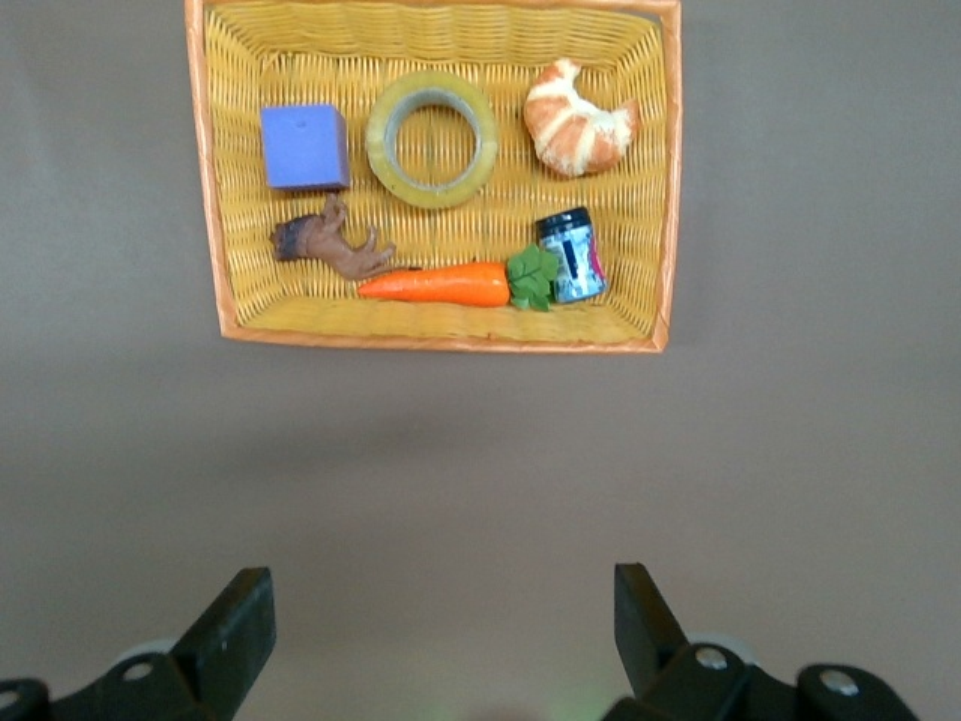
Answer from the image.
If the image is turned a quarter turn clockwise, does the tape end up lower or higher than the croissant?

higher

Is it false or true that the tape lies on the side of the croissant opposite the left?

false

